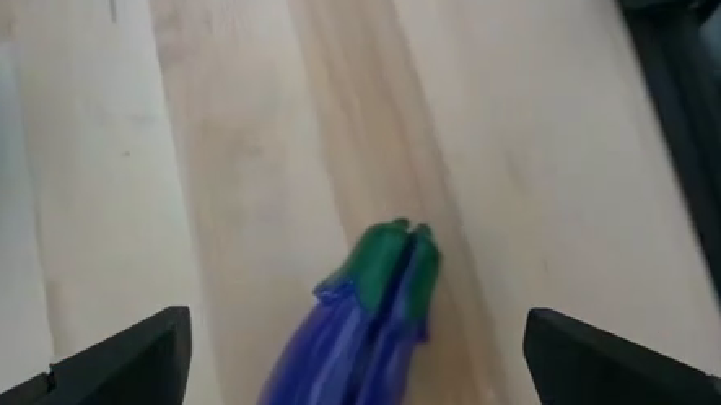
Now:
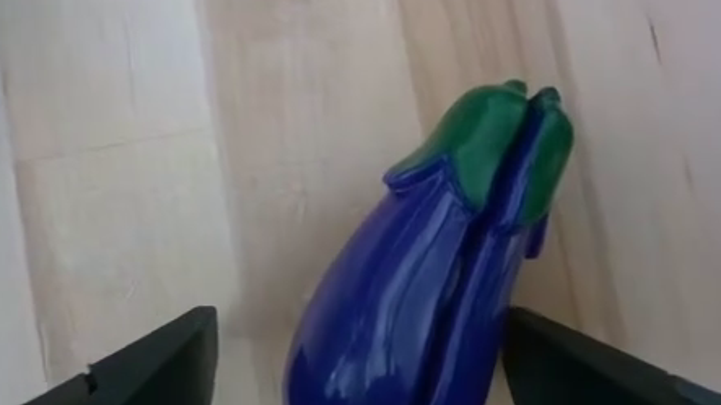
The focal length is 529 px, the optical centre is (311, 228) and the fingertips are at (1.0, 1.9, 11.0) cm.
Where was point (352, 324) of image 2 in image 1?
[294, 396]
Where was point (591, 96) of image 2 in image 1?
[473, 220]
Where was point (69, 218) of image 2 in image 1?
[86, 323]
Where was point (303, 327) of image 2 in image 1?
[261, 401]
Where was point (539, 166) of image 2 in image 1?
[416, 282]
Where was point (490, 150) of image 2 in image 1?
[382, 272]
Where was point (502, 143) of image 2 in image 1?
[389, 267]
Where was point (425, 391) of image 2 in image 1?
out of view
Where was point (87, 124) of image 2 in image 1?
[99, 251]
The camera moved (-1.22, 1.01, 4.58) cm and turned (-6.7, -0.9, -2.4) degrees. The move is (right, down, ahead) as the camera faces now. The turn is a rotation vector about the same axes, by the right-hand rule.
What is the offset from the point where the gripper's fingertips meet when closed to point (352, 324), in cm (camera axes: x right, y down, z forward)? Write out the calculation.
Match in image 1: (294, 396)
Lens distortion: small
With the camera's turn undone = (294, 396) rotated by (6.7, 0.9, 2.4) degrees = (297, 329)
Parallax in x = 297 − 352 = -55 px
Pixels from centre = 297 − 311 = -14 px
Depth = (focal length × move right − pixels from centre × move ahead) / parallax = (529 × (-1.22) − (-14) × 4.58) / (-55) = (-645.38 − (-64.12)) / (-55) = -581.26 / (-55) = 10.6 cm
Right of the camera = (x − centre x) × depth / focal length = (352 − 311) × 10.6 / 529 = 0.8 cm
Down from the camera = (y − centre y) × depth / focal length = (324 − 228) × 10.6 / 529 = 1.9 cm
Offset = (right, down, depth) − fingertips = (0.8, 1.9, 10.6) − (1.0, 1.9, 11.0) = (-0.2, 0.0, -0.4) cm
Between the fingers? yes
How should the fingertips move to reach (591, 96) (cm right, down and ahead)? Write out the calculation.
Match in image 1: (473, 220)
Lens distortion: small
With the camera's turn undone = (473, 220) rotated by (6.7, 0.9, 2.4) degrees = (485, 165)
Parallax in x = 485 − 591 = -106 px
Pixels from centre = 485 − 311 = 174 px
Depth = (focal length × move right − pixels from centre × move ahead) / parallax = (529 × (-1.22) − 174 × 4.58) / (-106) = (-645.38 − 796.92) / (-106) = -1442.3 / (-106) = 13.6 cm
Right of the camera = (x − centre x) × depth / focal length = (591 − 311) × 13.6 / 529 = 7.2 cm
Down from the camera = (y − centre y) × depth / focal length = (96 − 228) × 13.6 / 529 = -3.4 cm
Offset = (right, down, depth) − fingertips = (7.2, -3.4, 13.6) − (1.0, 1.9, 11.0) = (6.2, -5.3, 2.6) cm
Between the fingers? no
